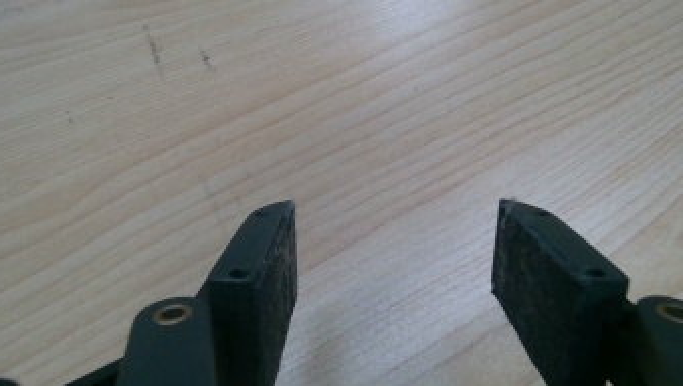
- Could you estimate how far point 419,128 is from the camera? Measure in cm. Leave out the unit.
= 17.4
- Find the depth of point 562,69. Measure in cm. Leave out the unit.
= 18.6
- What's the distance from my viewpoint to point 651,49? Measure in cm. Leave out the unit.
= 18.8
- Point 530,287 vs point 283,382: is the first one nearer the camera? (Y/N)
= Y
